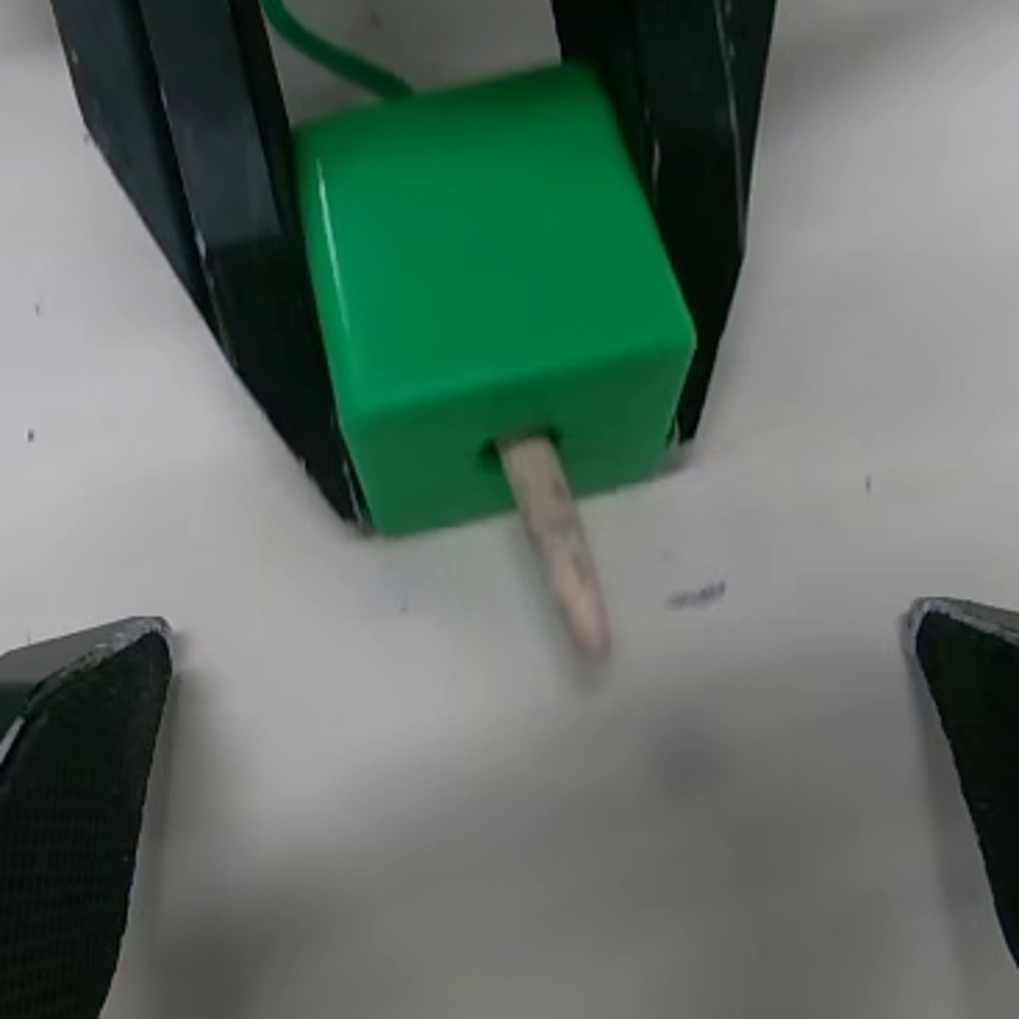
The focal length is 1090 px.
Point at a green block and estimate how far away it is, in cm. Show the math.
Location: (498, 292)
Edges: (323, 334), (664, 258)
Span in the image = √((664 - 323)² + (334 - 258)²) = 349 px
Actual span ≈ 2.8 cm
Distance from the camera = focal length × actual span / span in the image = 1090 × 2.8 / 349 = 8.7 cm
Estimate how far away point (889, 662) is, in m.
0.101
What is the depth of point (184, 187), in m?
0.088
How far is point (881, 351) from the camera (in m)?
0.110
